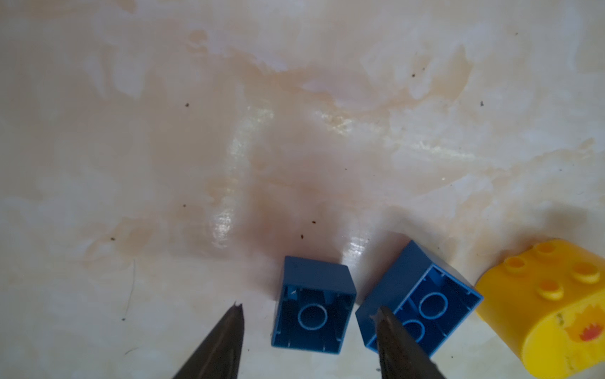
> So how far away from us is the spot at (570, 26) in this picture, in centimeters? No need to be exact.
It's about 10 cm away.
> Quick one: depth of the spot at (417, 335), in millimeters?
It's 112 mm away.
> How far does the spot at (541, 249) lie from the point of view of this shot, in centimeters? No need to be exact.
I'd say 12 cm.
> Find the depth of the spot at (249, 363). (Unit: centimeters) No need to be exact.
Roughly 14 cm from the viewpoint.
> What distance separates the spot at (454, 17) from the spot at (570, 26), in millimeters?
About 52 mm, straight-line.
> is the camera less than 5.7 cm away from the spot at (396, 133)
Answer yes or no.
No
